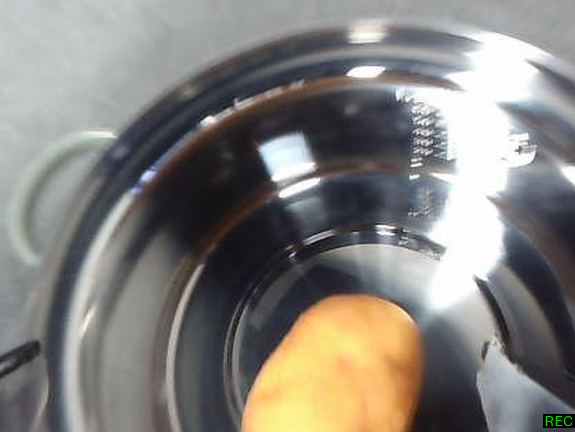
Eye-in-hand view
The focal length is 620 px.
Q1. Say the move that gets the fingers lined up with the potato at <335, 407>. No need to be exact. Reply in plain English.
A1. It needs 3 cm to the right and 6 cm down.

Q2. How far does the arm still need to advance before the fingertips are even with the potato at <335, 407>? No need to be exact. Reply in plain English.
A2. 7 cm forward.

